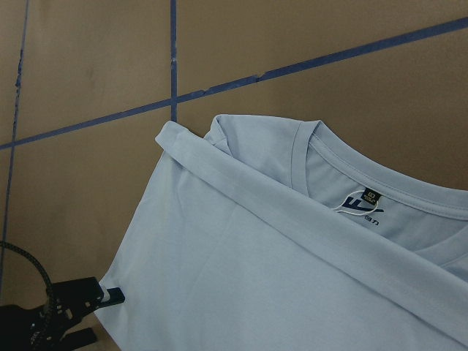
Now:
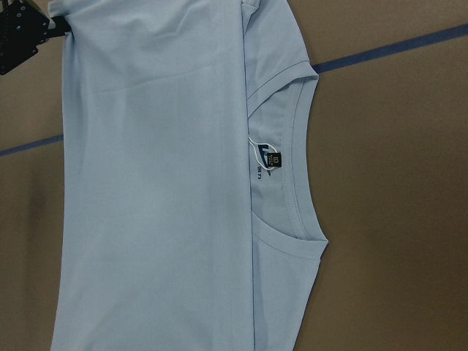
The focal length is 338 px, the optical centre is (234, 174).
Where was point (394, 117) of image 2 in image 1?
[385, 101]
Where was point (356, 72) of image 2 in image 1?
[352, 60]
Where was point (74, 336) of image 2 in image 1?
hidden
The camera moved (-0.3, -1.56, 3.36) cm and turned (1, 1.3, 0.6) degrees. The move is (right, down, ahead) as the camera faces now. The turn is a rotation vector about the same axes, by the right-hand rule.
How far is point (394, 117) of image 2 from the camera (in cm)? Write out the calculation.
In image 1: (385, 101)
Lens distortion: small
Corrected for the turn = (385, 101) rotated by (-1, -1.3, -0.6) degrees = (375, 106)
Shift in x = 375 - 394 = -19 px
Pixels from centre = 375 - 234 = 141 px
Depth = (focal length × move right - pixels from centre × move ahead) / shift = (338 × (-0.3) - 141 × 3.36) / (-19) = (-101.4 - 473.76) / (-19) = -575.16 / (-19) = 30.3 cm
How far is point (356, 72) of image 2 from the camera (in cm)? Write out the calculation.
In image 1: (352, 60)
Lens distortion: small
Corrected for the turn = (352, 60) rotated by (-1, -1.3, -0.6) degrees = (342, 66)
Shift in x = 342 - 356 = -14 px
Pixels from centre = 342 - 234 = 108 px
Depth = (focal length × move right - pixels from centre × move ahead) / shift = (338 × (-0.3) - 108 × 3.36) / (-14) = (-101.4 - 362.88) / (-14) = -464.28 / (-14) = 33.2 cm
